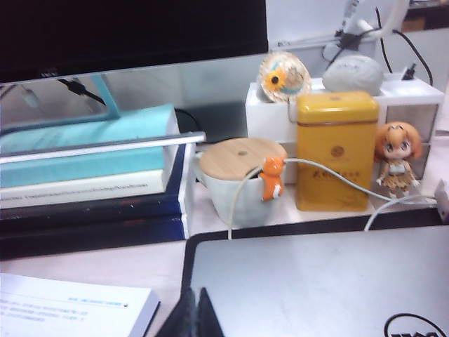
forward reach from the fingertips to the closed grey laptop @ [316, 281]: 11.7 centimetres
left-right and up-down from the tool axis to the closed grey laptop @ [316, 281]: right: 7.9 centimetres; down: 13.8 centimetres
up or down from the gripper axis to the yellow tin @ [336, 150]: down
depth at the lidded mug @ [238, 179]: 33.9 centimetres
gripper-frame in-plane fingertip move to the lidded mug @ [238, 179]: right: 1.5 centimetres; down: 10.6 centimetres
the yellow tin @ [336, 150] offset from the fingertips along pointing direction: 25.7 centimetres
